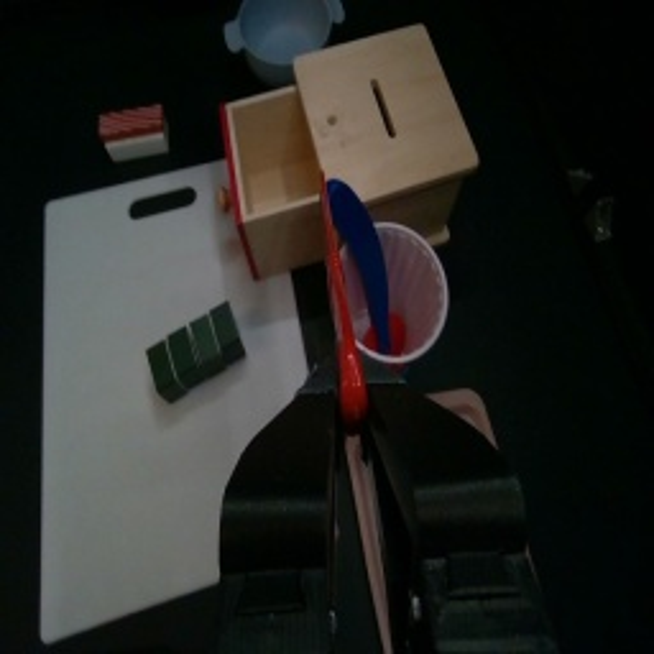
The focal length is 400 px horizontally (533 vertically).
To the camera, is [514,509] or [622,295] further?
[622,295]

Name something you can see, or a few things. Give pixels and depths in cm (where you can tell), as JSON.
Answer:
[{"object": "sushi", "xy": [190, 358], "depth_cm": 39.2}, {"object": "red knife", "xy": [353, 394], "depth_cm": 10.8}, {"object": "blue knife", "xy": [366, 256]}, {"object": "cup", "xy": [402, 297]}]

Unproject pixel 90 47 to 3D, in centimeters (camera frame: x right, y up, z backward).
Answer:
(-35.6, 31.3, -58.9)

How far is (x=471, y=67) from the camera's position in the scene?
22.72 inches

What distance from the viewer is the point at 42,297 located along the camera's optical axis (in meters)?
0.456

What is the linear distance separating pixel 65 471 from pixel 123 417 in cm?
6.5

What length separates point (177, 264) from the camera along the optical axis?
47.0cm

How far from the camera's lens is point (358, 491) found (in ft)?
1.268

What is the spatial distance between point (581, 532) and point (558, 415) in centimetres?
8.7

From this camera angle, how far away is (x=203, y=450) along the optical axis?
0.401 metres

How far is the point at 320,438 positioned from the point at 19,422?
0.455 meters

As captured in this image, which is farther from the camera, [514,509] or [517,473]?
[517,473]

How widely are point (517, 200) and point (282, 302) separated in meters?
0.311

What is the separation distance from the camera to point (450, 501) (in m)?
0.072

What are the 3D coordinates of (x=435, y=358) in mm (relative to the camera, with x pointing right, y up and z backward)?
(115, -25, -432)

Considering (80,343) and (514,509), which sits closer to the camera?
(514,509)

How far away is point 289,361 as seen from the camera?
0.431 metres

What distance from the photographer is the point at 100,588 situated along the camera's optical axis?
36.0cm
